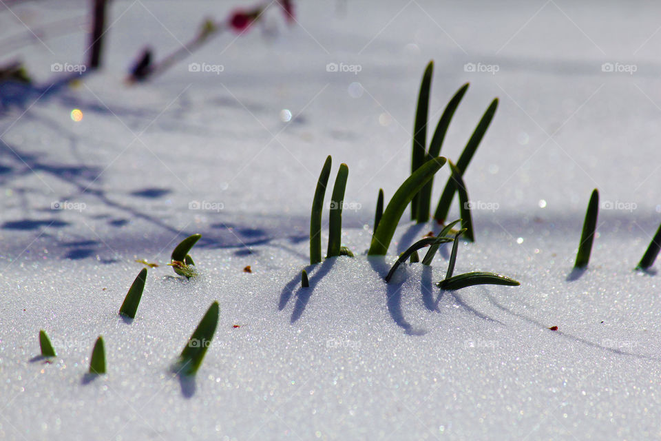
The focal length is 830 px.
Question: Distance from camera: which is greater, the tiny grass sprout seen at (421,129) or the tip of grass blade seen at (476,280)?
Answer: the tiny grass sprout

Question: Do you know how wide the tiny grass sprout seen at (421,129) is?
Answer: ~0.7 centimetres

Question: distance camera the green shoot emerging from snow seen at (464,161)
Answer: ~49.3 centimetres

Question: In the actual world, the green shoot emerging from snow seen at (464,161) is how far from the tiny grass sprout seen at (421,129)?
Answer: ~3.2 centimetres

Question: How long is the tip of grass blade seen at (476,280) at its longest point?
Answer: ~4.2 centimetres

